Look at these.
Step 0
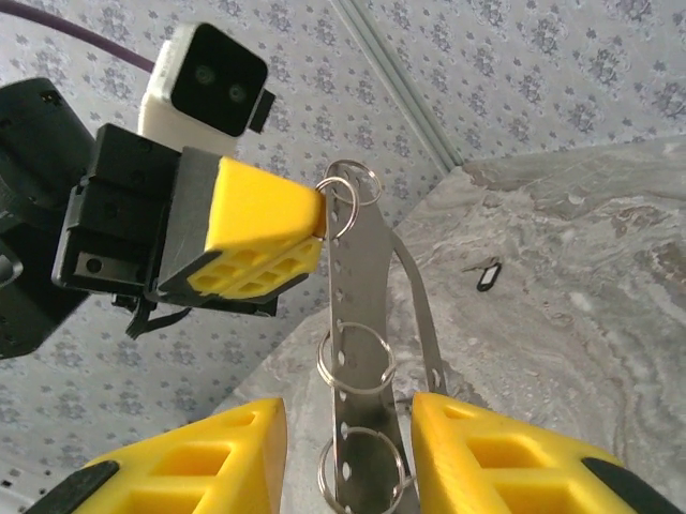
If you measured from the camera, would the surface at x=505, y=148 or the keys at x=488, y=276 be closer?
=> the keys at x=488, y=276
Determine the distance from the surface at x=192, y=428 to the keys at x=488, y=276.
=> around 492 millimetres
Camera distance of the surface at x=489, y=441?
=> around 71 millimetres
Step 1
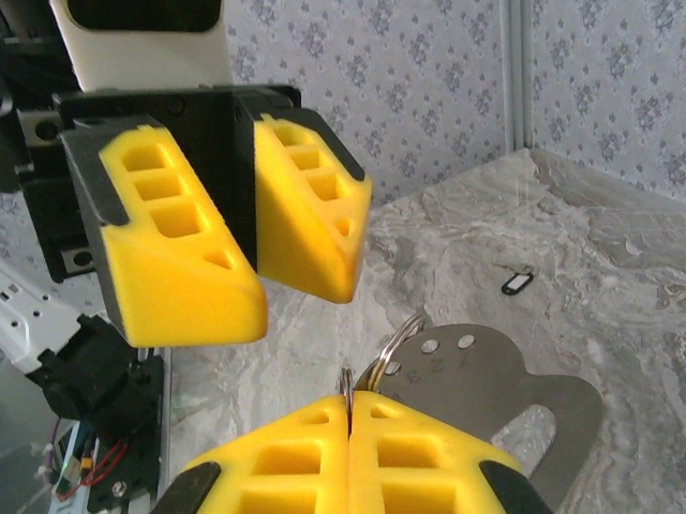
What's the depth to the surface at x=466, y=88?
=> around 775 millimetres
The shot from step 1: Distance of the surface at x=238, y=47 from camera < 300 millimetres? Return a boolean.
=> false
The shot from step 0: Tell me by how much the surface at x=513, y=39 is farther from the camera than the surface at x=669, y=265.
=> around 224 millimetres
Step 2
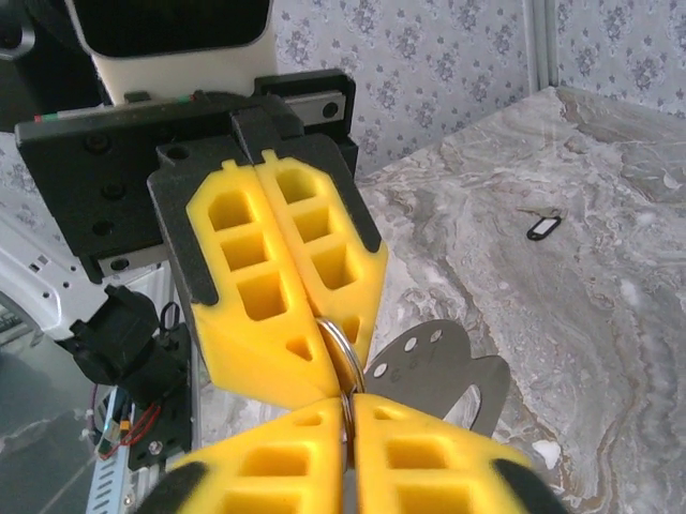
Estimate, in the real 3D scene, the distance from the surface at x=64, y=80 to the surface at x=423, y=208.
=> around 488 millimetres
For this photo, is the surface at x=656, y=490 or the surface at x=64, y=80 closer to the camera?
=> the surface at x=64, y=80
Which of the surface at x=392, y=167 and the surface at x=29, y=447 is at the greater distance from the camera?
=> the surface at x=392, y=167
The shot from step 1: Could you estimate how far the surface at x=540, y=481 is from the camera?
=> around 336 millimetres
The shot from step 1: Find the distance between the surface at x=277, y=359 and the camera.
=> around 527 millimetres
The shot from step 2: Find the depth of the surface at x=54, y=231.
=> around 674 millimetres
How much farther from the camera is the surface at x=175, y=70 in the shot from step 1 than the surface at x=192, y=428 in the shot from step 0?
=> 63 millimetres
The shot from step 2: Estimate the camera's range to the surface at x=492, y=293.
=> around 450 millimetres
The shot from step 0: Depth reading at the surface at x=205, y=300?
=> around 177 millimetres
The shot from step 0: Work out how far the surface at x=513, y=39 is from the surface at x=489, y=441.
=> around 667 millimetres
